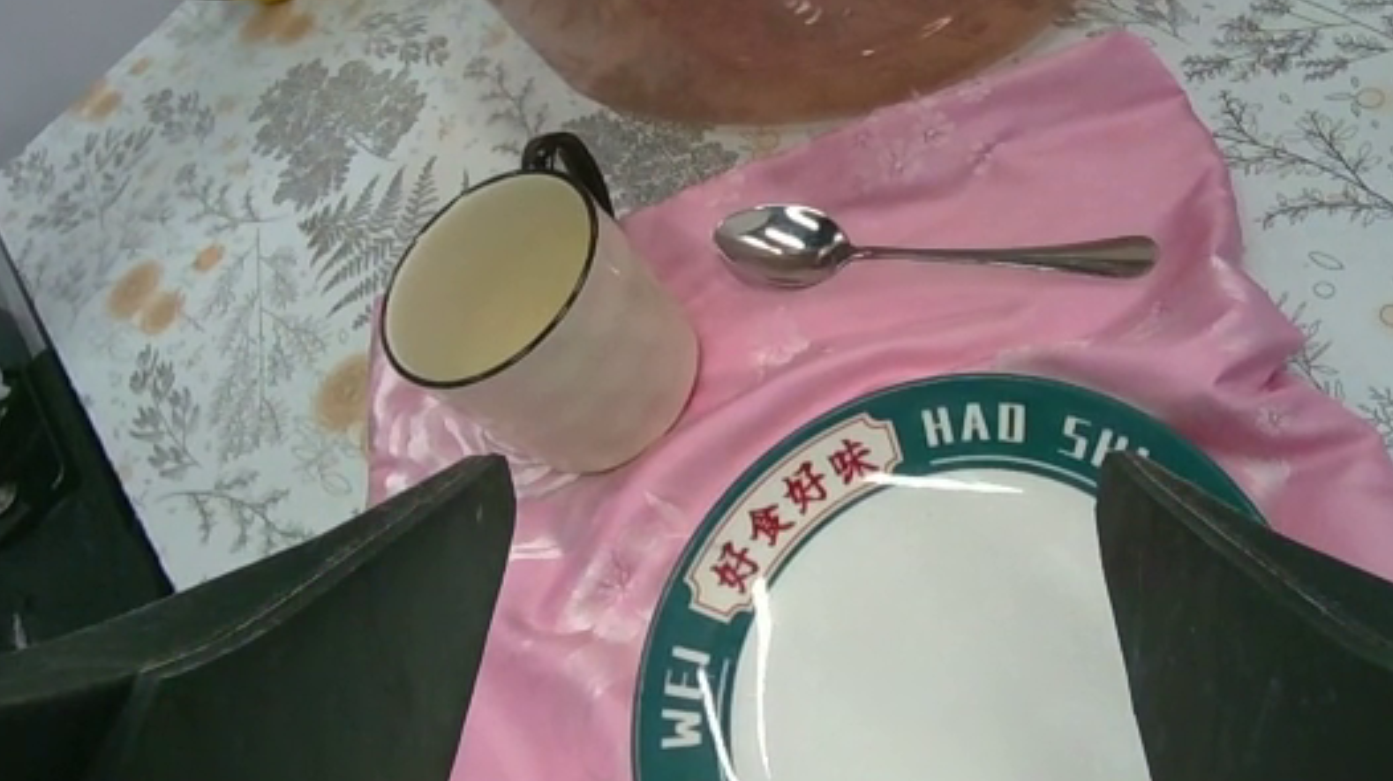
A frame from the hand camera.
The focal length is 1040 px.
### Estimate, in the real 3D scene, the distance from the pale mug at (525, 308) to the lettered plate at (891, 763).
It's about 197 millimeters.

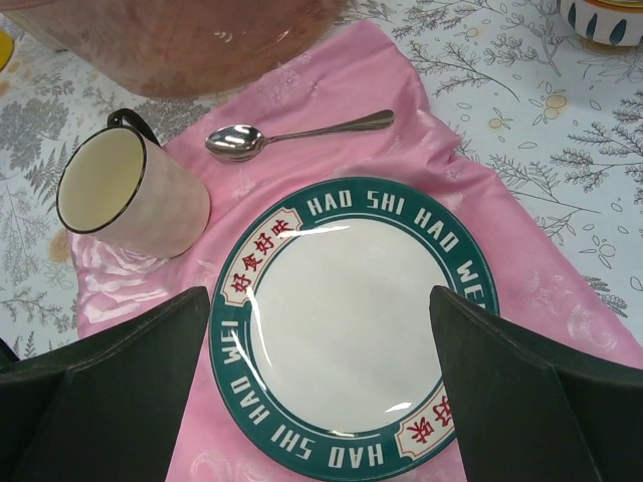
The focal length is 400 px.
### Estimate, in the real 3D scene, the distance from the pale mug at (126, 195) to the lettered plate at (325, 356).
It's about 190 millimeters.

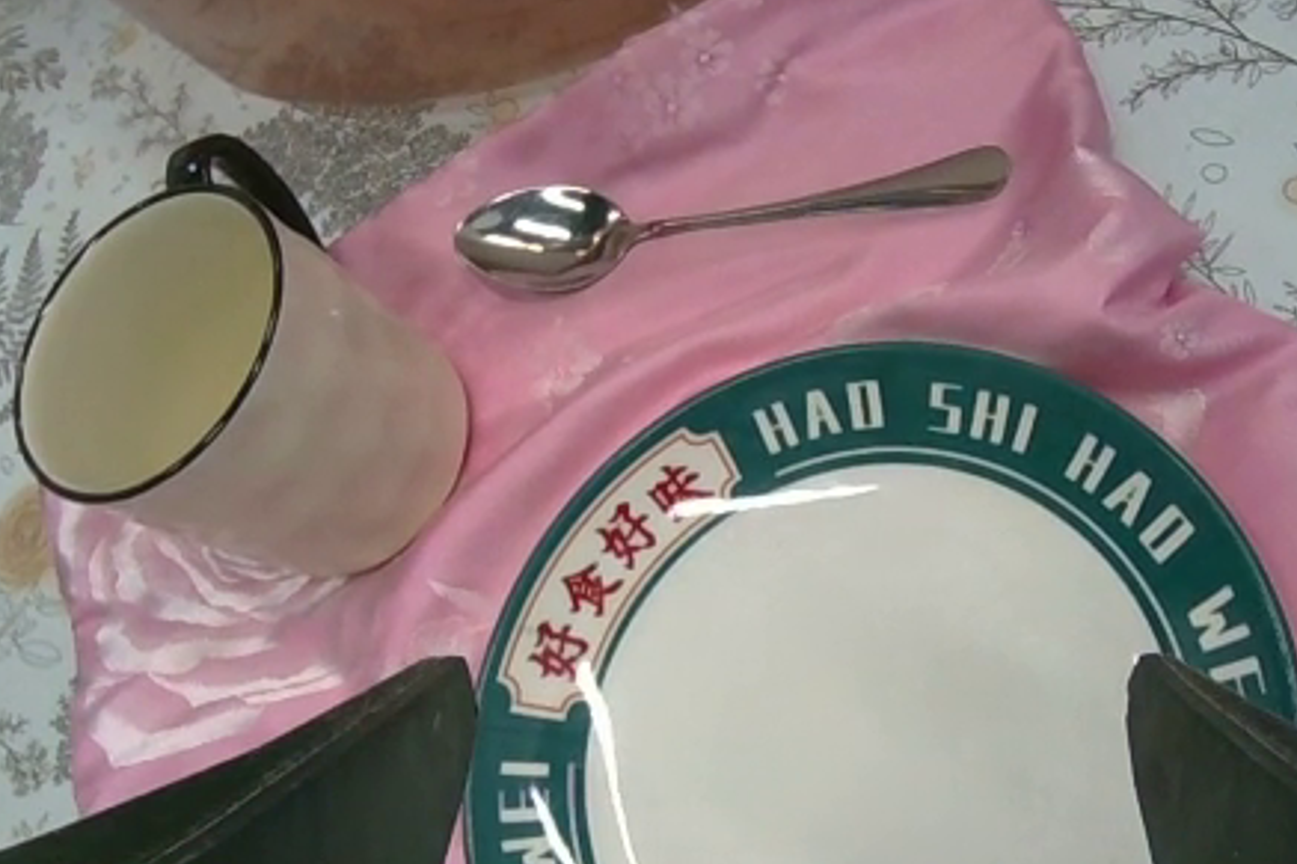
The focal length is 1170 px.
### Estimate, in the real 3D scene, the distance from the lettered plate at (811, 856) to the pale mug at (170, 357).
It's about 217 millimeters.

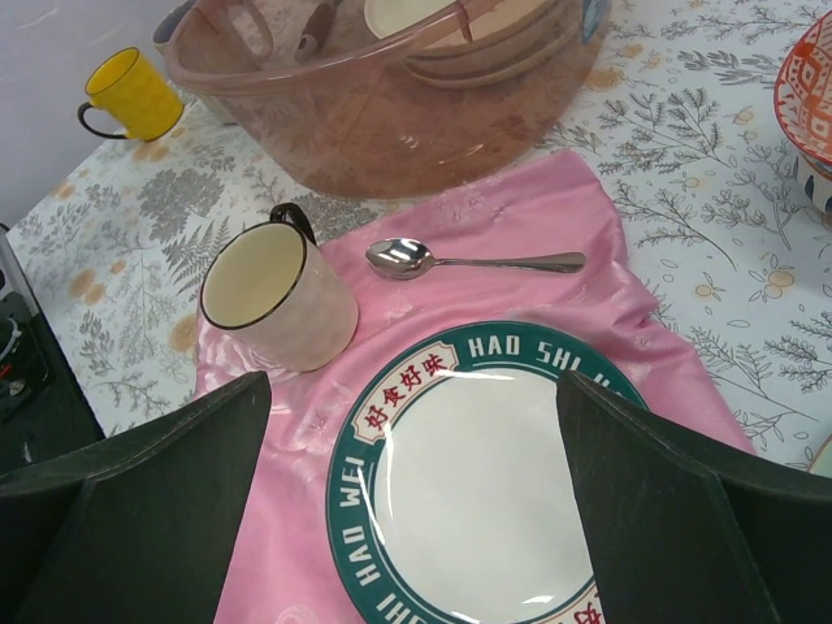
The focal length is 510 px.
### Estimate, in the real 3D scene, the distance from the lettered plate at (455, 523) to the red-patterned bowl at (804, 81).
It's about 305 millimeters.

